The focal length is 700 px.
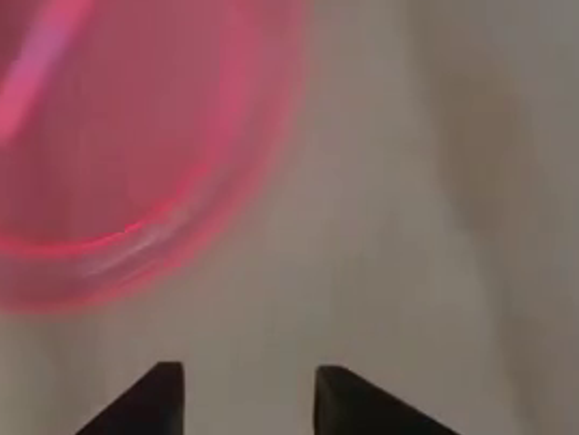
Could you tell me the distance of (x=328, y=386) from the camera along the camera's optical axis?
0.326ft

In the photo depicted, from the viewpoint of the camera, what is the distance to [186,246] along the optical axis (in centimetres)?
20.4

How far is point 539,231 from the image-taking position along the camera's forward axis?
0.646ft

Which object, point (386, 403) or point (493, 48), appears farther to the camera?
point (493, 48)

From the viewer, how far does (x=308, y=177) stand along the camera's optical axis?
20.3cm

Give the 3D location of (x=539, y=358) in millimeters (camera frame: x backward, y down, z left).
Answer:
(-194, 38, -66)

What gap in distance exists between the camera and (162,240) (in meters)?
0.205

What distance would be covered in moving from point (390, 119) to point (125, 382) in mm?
108

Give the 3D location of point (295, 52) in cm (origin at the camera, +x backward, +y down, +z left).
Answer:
(-20.6, -4.7, -0.1)

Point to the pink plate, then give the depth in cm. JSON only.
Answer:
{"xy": [54, 104], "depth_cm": 21.1}

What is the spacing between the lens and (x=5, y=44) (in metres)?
0.214

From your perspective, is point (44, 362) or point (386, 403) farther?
point (44, 362)

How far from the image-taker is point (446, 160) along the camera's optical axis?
201mm

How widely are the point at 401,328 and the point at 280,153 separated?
0.196ft

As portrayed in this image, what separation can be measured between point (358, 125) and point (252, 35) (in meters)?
0.041

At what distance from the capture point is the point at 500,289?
196mm

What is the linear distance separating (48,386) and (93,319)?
0.084 feet
